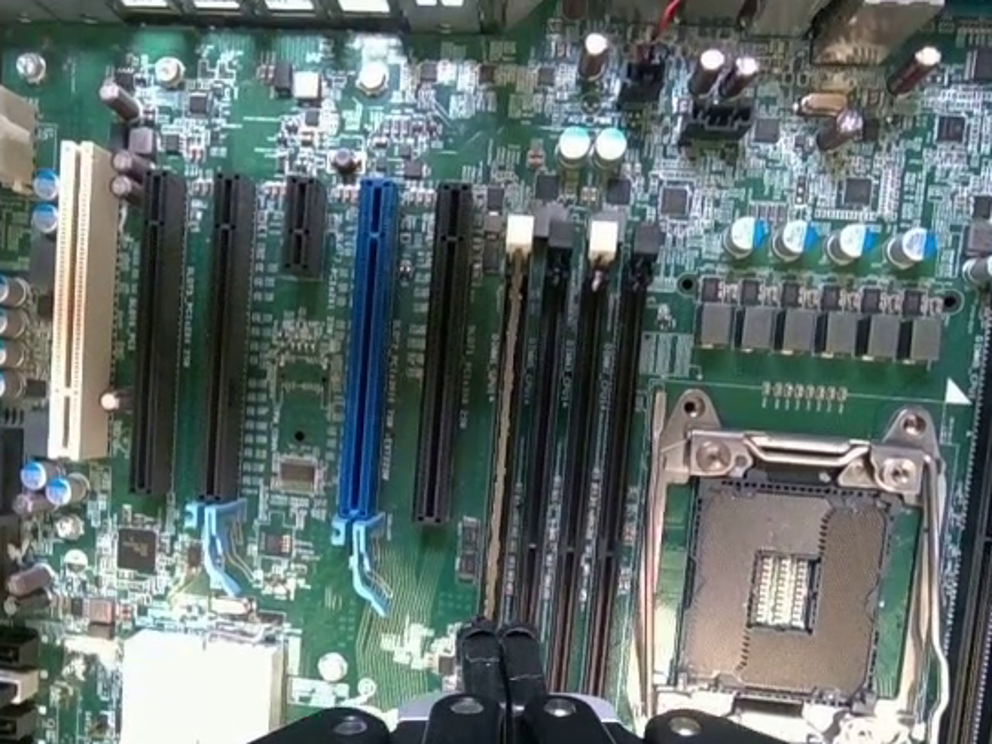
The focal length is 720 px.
The breadth of the empty processor socket at (788,585) is about 47 millimetres.
From the lens, the ram at (505,419) is about 195 millimetres away.
The empty processor socket at (788,585) is at a depth of 191 millimetres.
